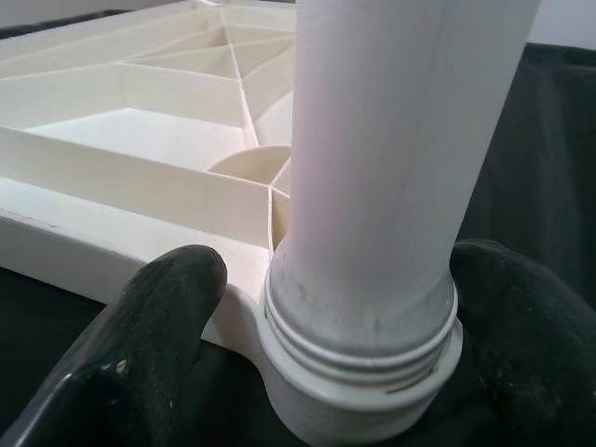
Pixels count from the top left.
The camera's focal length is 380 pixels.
point <160, 214> or point <356, 304> nearer to camera
Answer: point <356, 304>
Tell me how far into the scene point <402, 239> sits, measured from the camera. Round it.
Answer: 7 cm
Measure point <160, 214> to point <356, 304>, straight line. Round it.
Answer: 10 cm
How far into the scene is point <348, 413>, counting from the camera? Round it.
Answer: 8 cm
depth of point <501, 266>
Round it.
Answer: 8 cm
